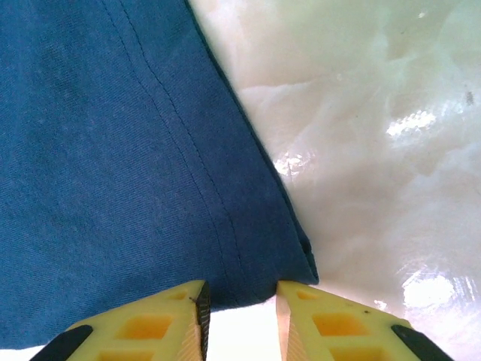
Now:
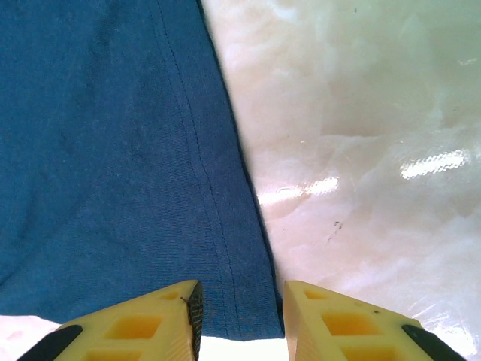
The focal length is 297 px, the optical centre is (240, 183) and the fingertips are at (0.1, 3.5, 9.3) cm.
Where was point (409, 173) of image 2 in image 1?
[354, 127]
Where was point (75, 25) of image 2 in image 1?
out of view
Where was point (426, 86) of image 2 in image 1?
[364, 5]
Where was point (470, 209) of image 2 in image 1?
[433, 164]
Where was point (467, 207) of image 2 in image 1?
[428, 163]
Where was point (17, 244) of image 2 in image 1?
out of view
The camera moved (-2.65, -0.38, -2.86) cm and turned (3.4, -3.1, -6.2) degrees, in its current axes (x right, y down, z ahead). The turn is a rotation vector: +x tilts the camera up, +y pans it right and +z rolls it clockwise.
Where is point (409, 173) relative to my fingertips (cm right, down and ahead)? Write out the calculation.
Same point in image 1: (354, 127)
Lens distortion: small
With the camera's turn undone = (354, 127) rotated by (-3.4, 3.1, 6.2) degrees = (376, 158)
Disparity in x = 376 − 409 = -33 px
Pixels from centre = 376 − 240 = 136 px
Depth = (focal length × move right − pixels from centre × move ahead) / disparity = (297 × (-2.65) − 136 × (-2.86)) / (-33) = (-787.05 − (-388.96)) / (-33) = -398.09 / (-33) = 12.1 cm
Right of the camera = (x − centre x) × depth / focal length = (409 − 240) × 12.1 / 297 = 6.9 cm
Down from the camera = (y − centre y) × depth / focal length = (173 − 183) × 12.1 / 297 = -0.4 cm
Offset = (right, down, depth) − fingertips = (6.9, -0.4, 12.1) − (0.1, 3.5, 9.3) = (6.8, -3.9, 2.8) cm
Would closing now pinch that exact spot? no
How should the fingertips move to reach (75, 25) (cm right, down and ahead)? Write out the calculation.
Same point in image 1: out of view, so can't triangulate
Estimated depth ≈ 16.6 cm
Right of the camera ≈ -9.4 cm
Down from the camera ≈ -9.0 cm
Offset = (right, down, depth) − fingertips = (-9.4, -9.0, 16.6) − (0.1, 3.5, 9.3) = (-9.5, -12.5, 7.3) cm
Would closing now pinch that exact spot? no
